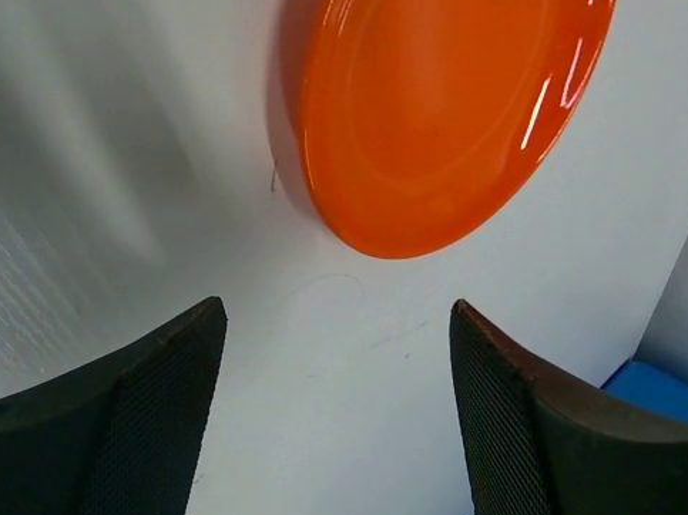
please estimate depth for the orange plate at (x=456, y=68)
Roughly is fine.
191 millimeters
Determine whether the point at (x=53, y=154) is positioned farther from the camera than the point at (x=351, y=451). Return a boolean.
False
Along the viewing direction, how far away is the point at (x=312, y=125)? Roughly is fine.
159 millimeters
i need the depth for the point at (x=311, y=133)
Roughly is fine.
160 millimeters
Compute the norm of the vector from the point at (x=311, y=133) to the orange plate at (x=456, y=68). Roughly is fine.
65 millimeters
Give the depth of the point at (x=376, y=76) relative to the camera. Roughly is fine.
168 millimeters
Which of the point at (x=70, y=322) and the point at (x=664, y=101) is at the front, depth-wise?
The point at (x=70, y=322)
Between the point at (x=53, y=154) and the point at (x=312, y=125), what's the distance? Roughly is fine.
67 millimeters
